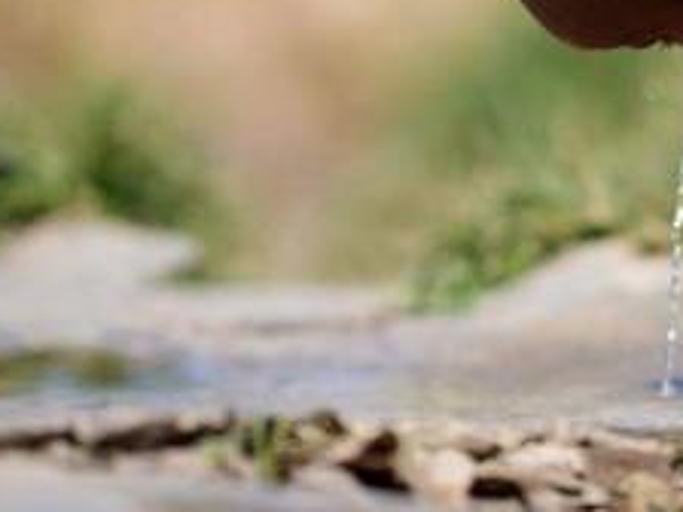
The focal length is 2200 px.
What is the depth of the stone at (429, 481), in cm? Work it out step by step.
Edge pixels: (392, 468), (475, 468)
True size ≈ 10.3 cm
Size in the image = 475 − 392 = 83 px
Distance from the camera = focal length × true size / size in the image = 2200 × 10.3 / 83 = 273.0 cm
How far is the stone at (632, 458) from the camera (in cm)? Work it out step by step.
Edge pixels: (584, 457), (674, 457)
True size ≈ 11.4 cm
Size in the image = 674 − 584 = 90 px
Distance from the camera = focal length × true size / size in the image = 2200 × 11.4 / 90 = 278.7 cm
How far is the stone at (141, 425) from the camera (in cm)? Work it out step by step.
Edge pixels: (69, 423), (232, 423)
True size ≈ 20.3 cm
Size in the image = 232 − 69 = 163 px
Distance from the camera = focal length × true size / size in the image = 2200 × 20.3 / 163 = 274.0 cm
